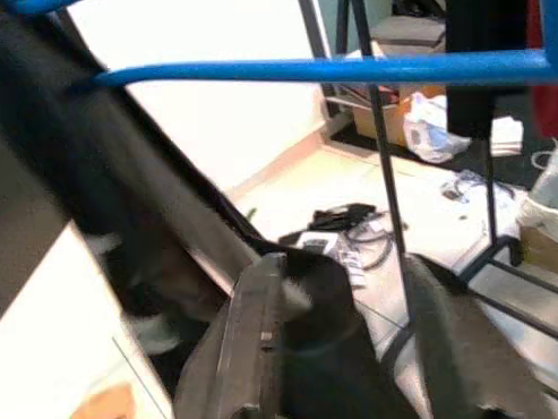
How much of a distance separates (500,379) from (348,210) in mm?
1366

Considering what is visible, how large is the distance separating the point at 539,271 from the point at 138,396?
1.070m

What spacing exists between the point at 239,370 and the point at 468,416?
0.036 metres

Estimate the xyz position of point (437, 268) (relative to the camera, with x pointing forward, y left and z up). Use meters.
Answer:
(0.099, -0.035, -0.013)

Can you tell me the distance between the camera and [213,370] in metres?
0.074

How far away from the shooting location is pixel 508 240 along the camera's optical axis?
1.049m

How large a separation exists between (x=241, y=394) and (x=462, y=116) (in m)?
0.747

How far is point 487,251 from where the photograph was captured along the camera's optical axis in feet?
3.374

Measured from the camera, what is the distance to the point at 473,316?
0.082 m

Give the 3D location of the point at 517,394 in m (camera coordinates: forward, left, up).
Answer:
(0.066, -0.035, -0.027)

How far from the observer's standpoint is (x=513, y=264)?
1.095 m

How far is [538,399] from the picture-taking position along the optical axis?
0.213 feet

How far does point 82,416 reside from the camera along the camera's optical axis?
1244 millimetres

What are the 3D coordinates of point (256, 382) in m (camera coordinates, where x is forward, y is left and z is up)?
(0.071, 0.003, -0.027)

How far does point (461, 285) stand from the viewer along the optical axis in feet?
0.302

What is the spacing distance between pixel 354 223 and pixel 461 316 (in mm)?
1296

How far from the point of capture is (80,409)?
1.262 meters

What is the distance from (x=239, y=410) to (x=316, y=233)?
49.34 inches
